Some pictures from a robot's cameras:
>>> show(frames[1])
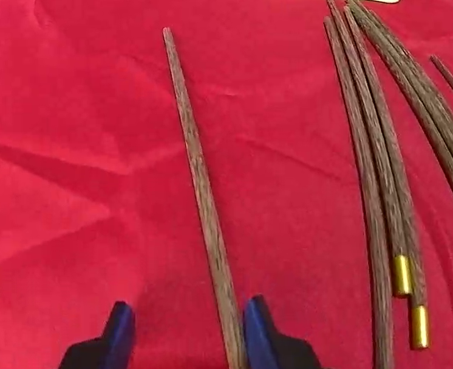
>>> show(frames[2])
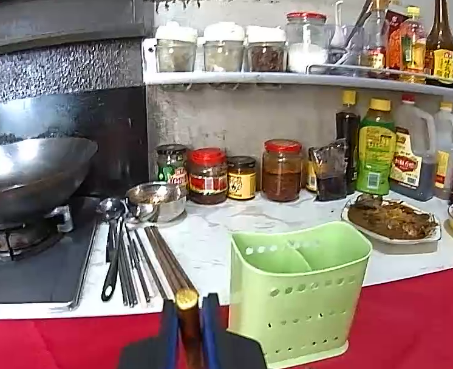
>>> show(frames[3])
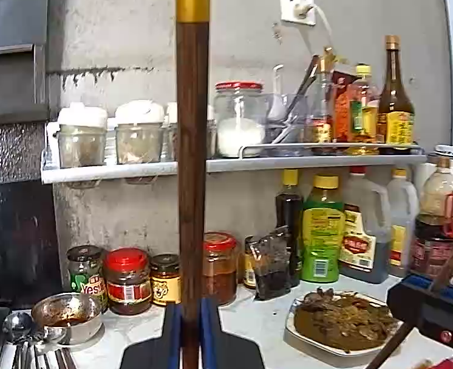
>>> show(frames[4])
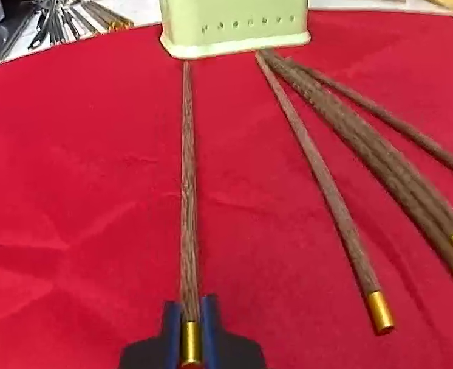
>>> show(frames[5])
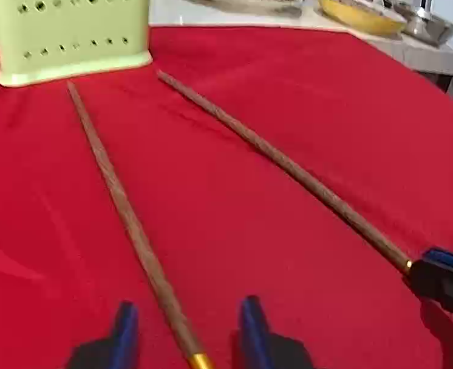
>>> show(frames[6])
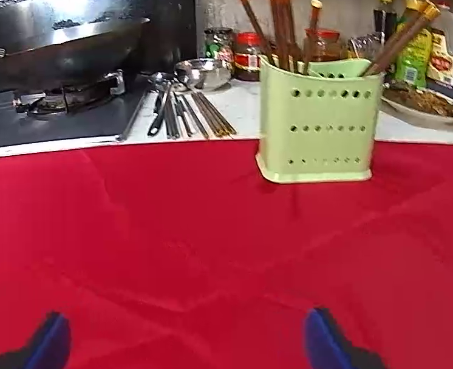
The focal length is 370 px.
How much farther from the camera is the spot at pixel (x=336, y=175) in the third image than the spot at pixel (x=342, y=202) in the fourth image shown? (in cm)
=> 63.2 centimetres.
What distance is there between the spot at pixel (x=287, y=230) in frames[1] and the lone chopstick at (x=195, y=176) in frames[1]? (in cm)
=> 4.6 centimetres.
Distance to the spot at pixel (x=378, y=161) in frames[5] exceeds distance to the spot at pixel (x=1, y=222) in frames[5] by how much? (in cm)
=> 9.7 centimetres.
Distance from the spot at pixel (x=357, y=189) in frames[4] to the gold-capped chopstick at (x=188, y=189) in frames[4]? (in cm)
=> 8.6 centimetres.
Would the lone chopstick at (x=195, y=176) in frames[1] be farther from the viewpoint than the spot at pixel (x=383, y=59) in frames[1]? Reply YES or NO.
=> NO.
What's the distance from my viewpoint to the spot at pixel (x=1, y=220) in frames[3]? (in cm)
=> 61.1 centimetres.
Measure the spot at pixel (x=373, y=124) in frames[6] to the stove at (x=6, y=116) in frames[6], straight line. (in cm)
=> 69.7 centimetres.
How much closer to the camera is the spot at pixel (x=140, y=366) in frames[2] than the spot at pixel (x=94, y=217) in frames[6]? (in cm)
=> 30.0 centimetres.
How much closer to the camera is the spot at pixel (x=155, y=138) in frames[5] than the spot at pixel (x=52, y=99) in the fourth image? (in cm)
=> 4.1 centimetres.
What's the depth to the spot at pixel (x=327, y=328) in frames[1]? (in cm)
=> 12.7 centimetres.
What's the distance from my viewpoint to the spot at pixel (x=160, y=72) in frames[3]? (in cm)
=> 68.8 centimetres.
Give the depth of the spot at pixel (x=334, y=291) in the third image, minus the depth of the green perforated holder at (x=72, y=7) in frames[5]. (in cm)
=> 44.7 centimetres.
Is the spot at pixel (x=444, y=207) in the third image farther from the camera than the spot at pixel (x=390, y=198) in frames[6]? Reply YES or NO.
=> YES.
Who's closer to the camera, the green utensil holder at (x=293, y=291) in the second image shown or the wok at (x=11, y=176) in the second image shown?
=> The green utensil holder.
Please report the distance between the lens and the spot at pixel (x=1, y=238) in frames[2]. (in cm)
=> 57.5 centimetres.
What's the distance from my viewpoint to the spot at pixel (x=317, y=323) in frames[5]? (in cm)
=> 14.8 centimetres.
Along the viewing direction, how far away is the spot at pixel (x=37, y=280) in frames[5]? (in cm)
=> 14.1 centimetres.
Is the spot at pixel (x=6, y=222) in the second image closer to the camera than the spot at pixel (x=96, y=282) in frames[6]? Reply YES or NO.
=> NO.
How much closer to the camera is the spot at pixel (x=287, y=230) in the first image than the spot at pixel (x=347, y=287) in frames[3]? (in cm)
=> 64.0 centimetres.
